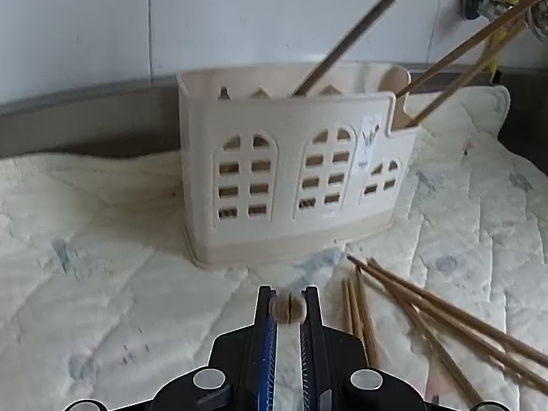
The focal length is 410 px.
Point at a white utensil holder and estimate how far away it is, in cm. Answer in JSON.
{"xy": [284, 176], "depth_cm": 28.9}
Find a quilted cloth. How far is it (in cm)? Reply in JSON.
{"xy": [46, 283], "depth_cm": 27.7}
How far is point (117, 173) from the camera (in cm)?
32.7
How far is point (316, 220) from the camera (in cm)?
32.8
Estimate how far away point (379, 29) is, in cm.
41.8
